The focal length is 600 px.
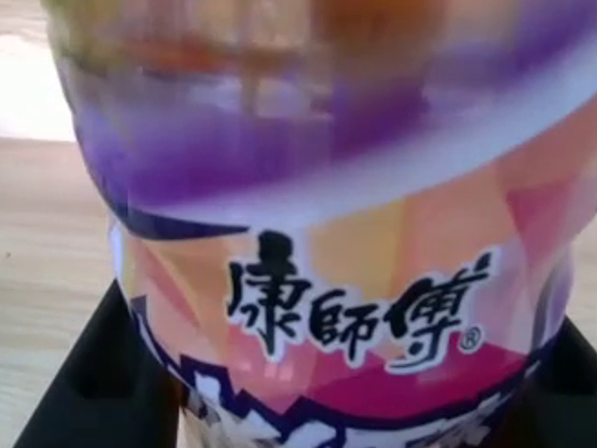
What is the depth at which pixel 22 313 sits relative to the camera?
33.8 centimetres

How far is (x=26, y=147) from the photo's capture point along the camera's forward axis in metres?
0.535

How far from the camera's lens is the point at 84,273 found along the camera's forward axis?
373 mm

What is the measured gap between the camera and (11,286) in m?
0.361

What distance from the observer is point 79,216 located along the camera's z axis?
43.0cm
